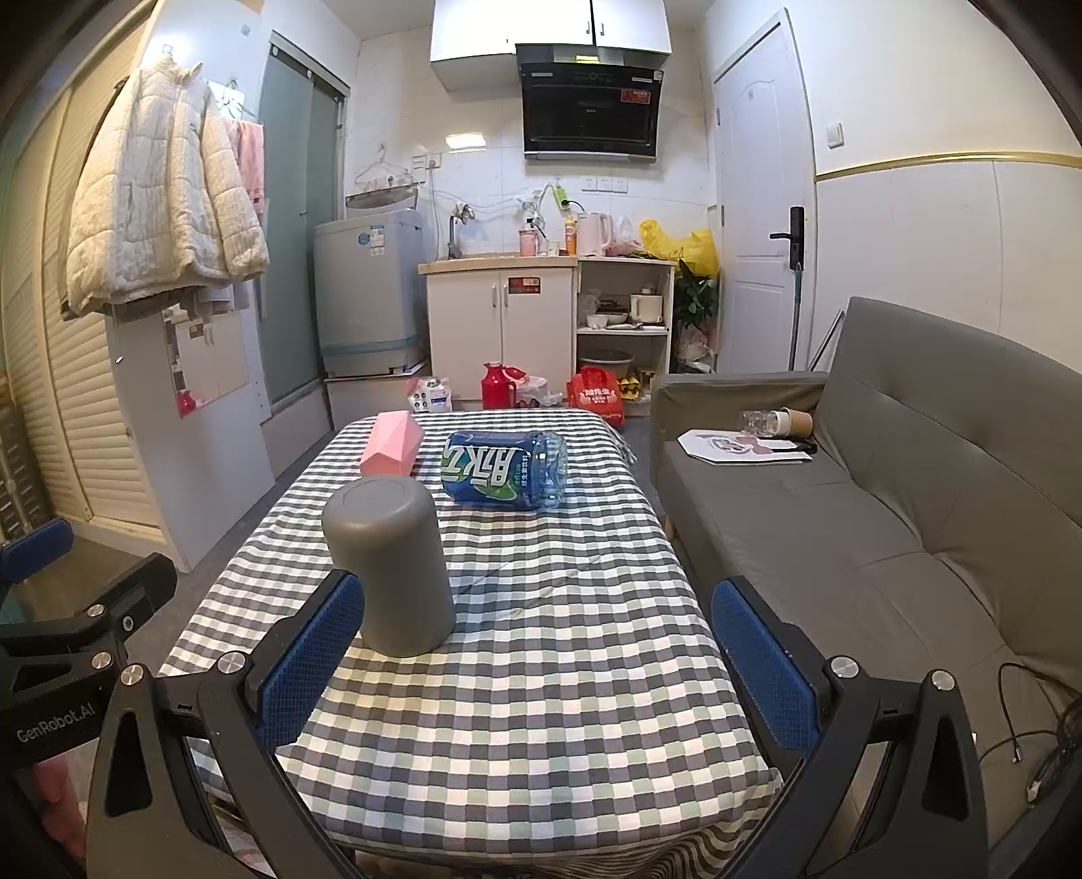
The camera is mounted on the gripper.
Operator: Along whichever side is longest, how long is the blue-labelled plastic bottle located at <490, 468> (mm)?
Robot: about 115 millimeters
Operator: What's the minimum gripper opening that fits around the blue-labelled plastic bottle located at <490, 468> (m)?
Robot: about 0.072 meters
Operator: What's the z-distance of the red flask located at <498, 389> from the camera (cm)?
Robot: about 168.2 centimeters
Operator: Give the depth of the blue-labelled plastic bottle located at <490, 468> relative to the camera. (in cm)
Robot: about 37.4 centimeters
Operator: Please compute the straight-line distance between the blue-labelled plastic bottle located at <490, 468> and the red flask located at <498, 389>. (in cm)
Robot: about 134.4 centimeters
